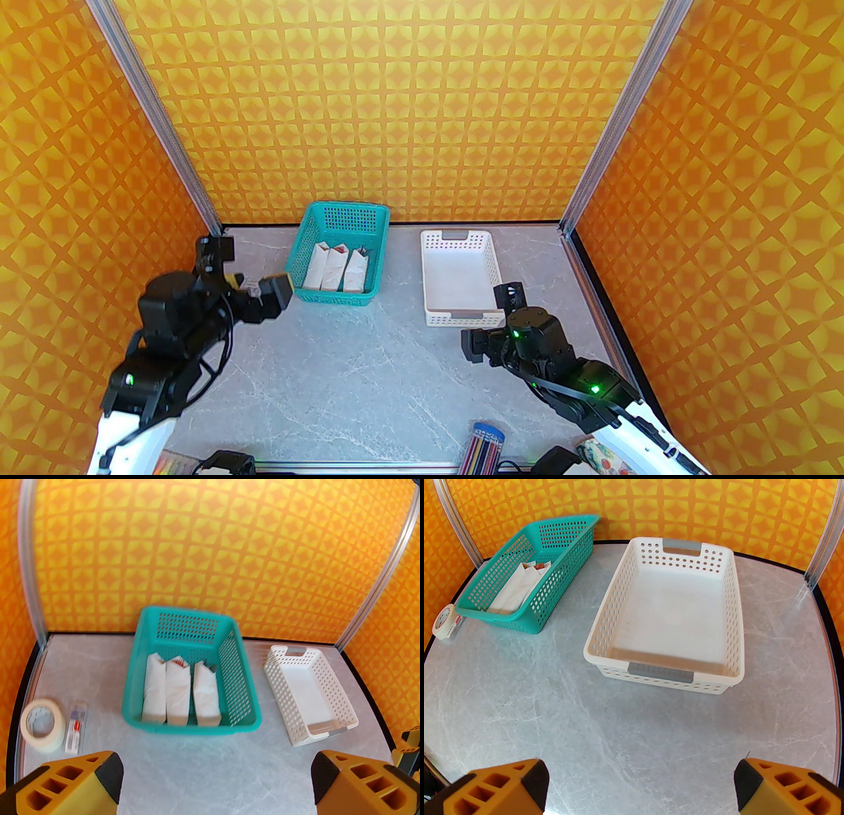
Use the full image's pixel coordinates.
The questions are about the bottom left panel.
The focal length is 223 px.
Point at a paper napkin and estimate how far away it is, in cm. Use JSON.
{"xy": [206, 694], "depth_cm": 51.3}
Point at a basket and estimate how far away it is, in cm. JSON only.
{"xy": [193, 730], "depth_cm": 36.0}
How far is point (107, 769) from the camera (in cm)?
7.3
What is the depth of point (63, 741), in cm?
35.1
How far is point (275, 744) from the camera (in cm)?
48.8
